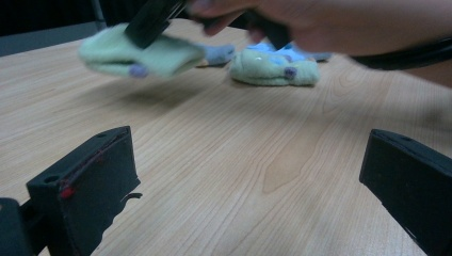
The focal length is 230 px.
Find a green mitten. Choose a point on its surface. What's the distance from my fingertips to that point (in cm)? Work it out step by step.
Where the fingertips would meet: pixel (245, 143), depth ≈ 11.4 cm
Green mitten: pixel (110, 56), depth ≈ 21.8 cm
Forward = object depth − fingertip depth = 21.8 − 11.4 = 10.4 cm
Right of the fingertips ≈ -11.9 cm
Down from the fingertips ≈ -7.6 cm
Straight-line distance = √(forward² + right² + down²) = √(10.4² + (-11.9)² + (-7.6)²) = 17.5 cm
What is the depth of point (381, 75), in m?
0.330
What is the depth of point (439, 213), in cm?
6.3
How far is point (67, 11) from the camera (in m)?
1.495
